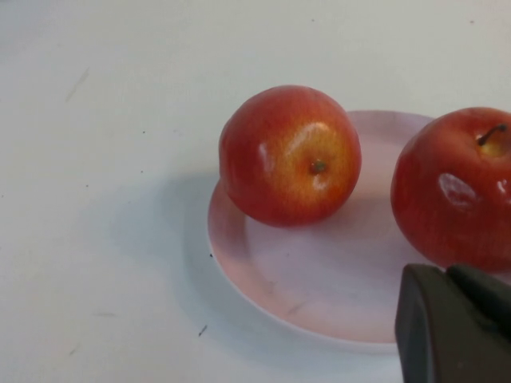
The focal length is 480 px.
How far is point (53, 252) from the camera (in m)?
0.312
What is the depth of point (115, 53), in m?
0.511
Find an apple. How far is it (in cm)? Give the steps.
Location: (290, 145)
Edge pixels: (287, 85), (292, 225)
Apparent size = √((292 - 287)² + (225 - 85)²) = 140 px
Physical size ≈ 7.0 cm
Distance = focal length × physical size / apparent size = 480 × 7.0 / 140 = 24.0 cm
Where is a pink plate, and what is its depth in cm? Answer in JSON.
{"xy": [325, 278], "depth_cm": 26.6}
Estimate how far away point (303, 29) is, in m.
0.493
